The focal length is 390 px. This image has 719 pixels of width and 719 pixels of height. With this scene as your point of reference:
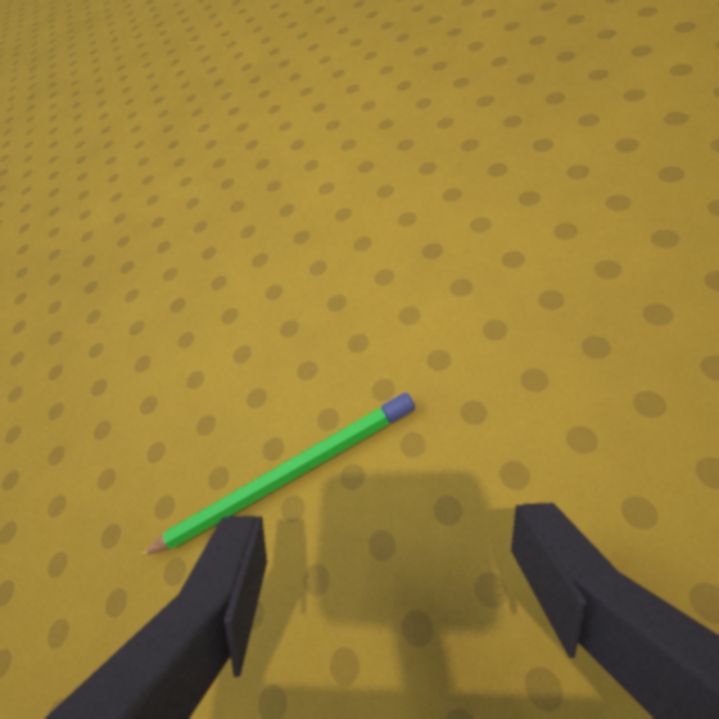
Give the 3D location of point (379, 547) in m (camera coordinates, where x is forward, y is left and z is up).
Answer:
(0.139, -0.007, -0.066)

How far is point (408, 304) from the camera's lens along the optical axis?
18.1cm

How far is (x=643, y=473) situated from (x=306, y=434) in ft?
0.397

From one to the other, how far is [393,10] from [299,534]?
37.3 cm

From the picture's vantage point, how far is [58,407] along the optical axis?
0.209 metres

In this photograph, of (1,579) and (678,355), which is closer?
(678,355)

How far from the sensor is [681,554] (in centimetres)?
11.7

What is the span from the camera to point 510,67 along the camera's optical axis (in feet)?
0.777

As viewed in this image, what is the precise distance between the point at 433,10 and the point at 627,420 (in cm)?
31.8

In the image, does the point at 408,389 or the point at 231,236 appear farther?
the point at 231,236

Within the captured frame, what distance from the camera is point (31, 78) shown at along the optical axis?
0.449m

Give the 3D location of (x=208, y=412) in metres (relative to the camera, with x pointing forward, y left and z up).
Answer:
(0.183, 0.070, -0.025)

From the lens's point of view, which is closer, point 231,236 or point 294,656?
point 294,656

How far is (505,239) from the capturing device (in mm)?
183

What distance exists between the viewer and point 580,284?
16.3 centimetres

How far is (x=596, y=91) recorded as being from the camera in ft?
0.687

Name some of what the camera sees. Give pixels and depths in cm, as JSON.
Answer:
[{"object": "pencil", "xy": [284, 473], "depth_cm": 15.2}]

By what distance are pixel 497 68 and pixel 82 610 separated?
34.9cm
